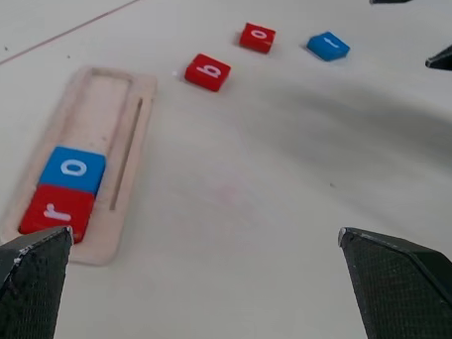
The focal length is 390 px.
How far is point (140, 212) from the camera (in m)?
0.210
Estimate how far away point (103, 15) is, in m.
0.334
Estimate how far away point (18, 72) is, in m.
0.267
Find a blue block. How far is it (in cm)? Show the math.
Position in the image: (329, 45)
Edge pixels: (313, 36), (341, 58)
Apparent span = √((341 - 313)² + (58 - 36)²) = 36 px
True span ≈ 3.3 cm
Depth = focal length · true span / apparent span = 390 · 3.3 / 36 = 35.8 cm
